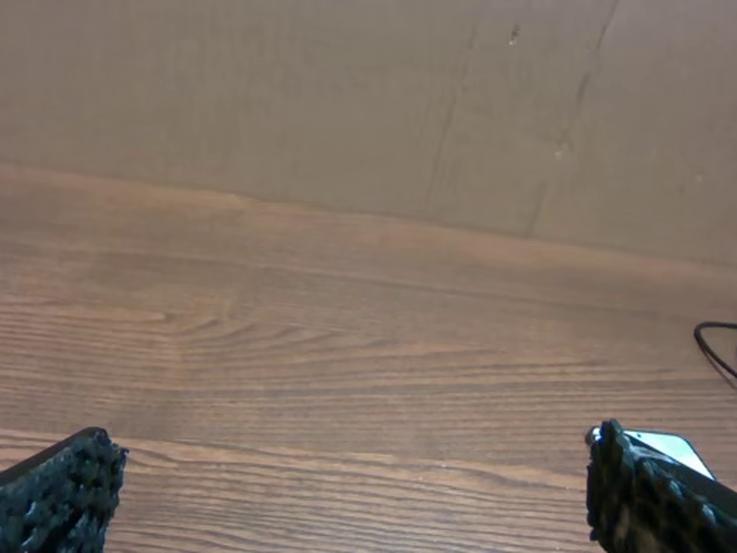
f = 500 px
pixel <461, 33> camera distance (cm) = 54.0
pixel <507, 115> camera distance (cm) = 58.9
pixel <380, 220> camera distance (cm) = 61.7
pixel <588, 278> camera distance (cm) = 58.8
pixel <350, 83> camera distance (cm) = 55.7
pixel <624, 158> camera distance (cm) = 62.6
